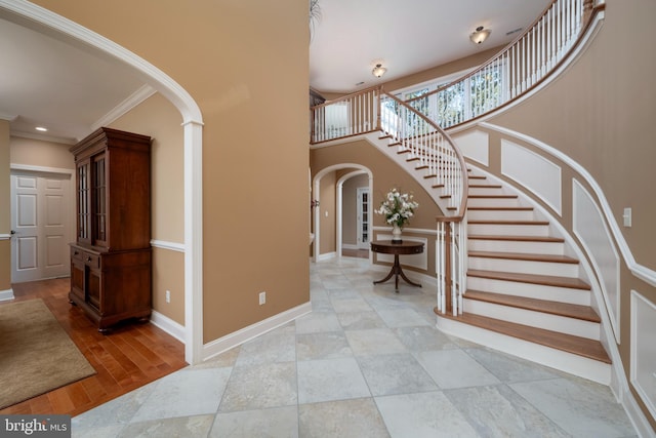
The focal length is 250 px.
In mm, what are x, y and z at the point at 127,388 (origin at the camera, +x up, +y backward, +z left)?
(-1201, -1794, 1423)

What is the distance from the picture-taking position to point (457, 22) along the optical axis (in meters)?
4.76

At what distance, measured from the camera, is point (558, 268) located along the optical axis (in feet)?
8.64

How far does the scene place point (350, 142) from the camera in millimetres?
5727

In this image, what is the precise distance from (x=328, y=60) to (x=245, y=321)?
603cm

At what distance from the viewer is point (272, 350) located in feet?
7.41

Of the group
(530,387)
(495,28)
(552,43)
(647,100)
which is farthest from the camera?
(495,28)

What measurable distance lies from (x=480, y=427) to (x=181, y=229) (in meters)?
2.76

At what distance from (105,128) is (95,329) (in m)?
2.13

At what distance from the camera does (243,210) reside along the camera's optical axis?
7.82 ft

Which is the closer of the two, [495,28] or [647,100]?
[647,100]

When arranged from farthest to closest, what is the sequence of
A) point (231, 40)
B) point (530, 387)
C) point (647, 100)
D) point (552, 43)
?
1. point (552, 43)
2. point (231, 40)
3. point (530, 387)
4. point (647, 100)

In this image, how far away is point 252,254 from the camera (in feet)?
8.10

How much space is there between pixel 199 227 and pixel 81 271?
7.63 ft

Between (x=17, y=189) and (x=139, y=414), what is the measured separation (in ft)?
17.9

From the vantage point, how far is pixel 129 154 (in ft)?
8.93

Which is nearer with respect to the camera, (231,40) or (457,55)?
(231,40)

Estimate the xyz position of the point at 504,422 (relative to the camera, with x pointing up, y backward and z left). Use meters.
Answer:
(-1.18, -1.47, -1.03)

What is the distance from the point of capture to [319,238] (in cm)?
654

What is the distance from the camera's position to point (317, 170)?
637cm

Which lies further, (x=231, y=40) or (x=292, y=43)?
(x=292, y=43)

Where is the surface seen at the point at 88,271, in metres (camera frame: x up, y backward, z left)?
(-0.61, -2.93, 2.78)

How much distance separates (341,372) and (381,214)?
3597 millimetres
